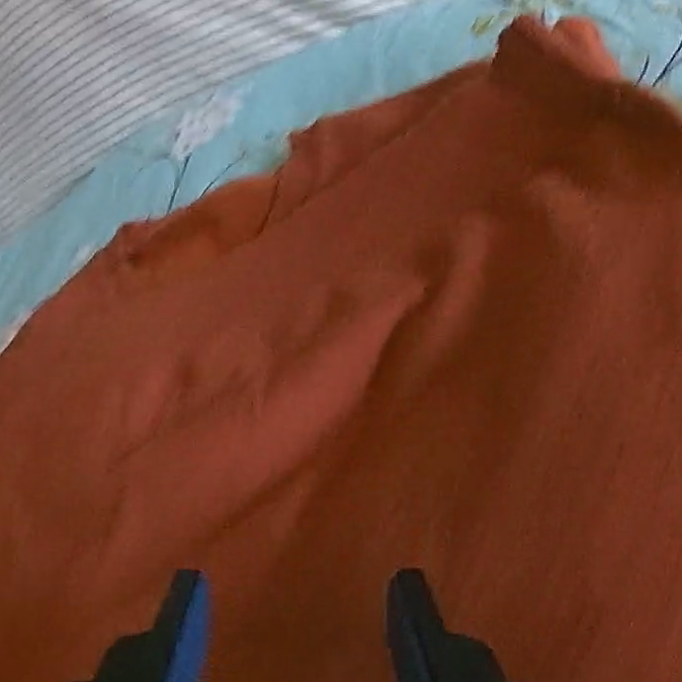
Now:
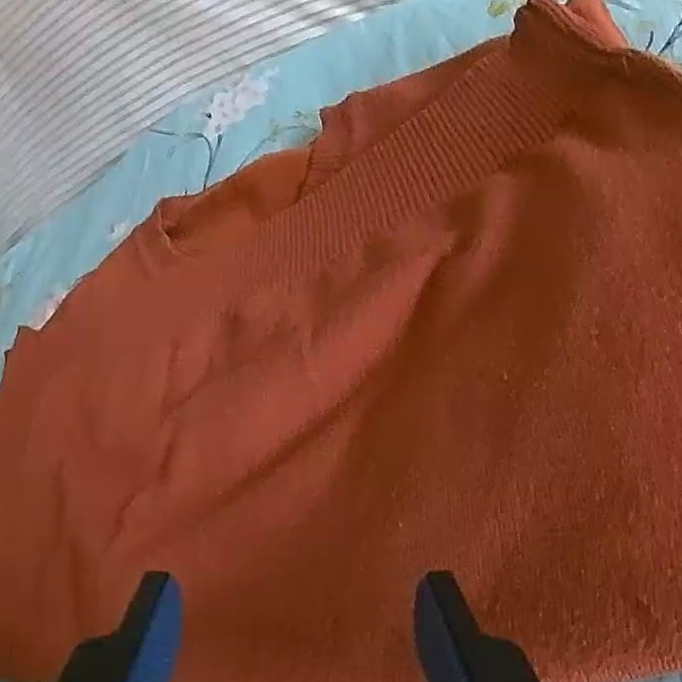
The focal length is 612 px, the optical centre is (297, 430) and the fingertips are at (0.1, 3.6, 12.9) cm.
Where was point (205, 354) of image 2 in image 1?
[159, 400]
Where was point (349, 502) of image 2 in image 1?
[298, 584]
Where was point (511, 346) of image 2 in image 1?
[477, 422]
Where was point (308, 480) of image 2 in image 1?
[258, 553]
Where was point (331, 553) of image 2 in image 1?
[278, 637]
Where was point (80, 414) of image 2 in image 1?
[36, 448]
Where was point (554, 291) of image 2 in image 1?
[531, 355]
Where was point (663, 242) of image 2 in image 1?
[651, 310]
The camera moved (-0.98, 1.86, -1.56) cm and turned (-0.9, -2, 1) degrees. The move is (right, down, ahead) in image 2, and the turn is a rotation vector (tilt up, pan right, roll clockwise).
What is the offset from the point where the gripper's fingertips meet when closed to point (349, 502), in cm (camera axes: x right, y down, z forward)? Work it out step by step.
Match in image 1: (298, 584)
Lens distortion: small
Without the rotation = (298, 584) rotated by (0.9, 2, -1) degrees = (322, 574)
Shift in y = 574 - 502 = 72 px
Pixels from centre = 574 - 430 = 144 px
Depth = (focal length * move down - pixels from centre * move ahead) / shift = (612 * 1.86 - 144 * (-1.56)) / 72 = (1138.32 - (-224.64)) / 72 = 1362.96 / 72 = 18.9 cm
Right of the camera = (x - centre x) * depth / focal length = (349 - 297) * 18.9 / 612 = 1.6 cm
Down from the camera = (y - centre y) * depth / focal length = (502 - 430) * 18.9 / 612 = 2.2 cm
From the fingertips = (right, down, depth) - fingertips = (1.6, 2.2, 18.9) - (0.1, 3.6, 12.9) = (1.5, -1.4, 6.0) cm
Is that point where the fingertips would close? no
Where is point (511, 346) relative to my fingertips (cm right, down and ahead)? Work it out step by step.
Match in image 1: (477, 422)
Lens distortion: small
Without the rotation = (477, 422) rotated by (0.9, 2, -1) degrees = (500, 409)
Shift in y = 409 - 346 = 63 px
Pixels from centre = 409 - 430 = -21 px
Depth = (focal length * move down - pixels from centre * move ahead) / shift = (612 * 1.86 - (-21) * (-1.56)) / 63 = (1138.32 - 32.76) / 63 = 1105.56 / 63 = 17.5 cm
Right of the camera: about 6.5 cm
Down from the camera: about -2.6 cm
From the fingertips = (right, down, depth) - fingertips = (6.5, -2.6, 17.5) - (0.1, 3.6, 12.9) = (6.4, -6.2, 4.6) cm
Is that point where the fingertips would close? no
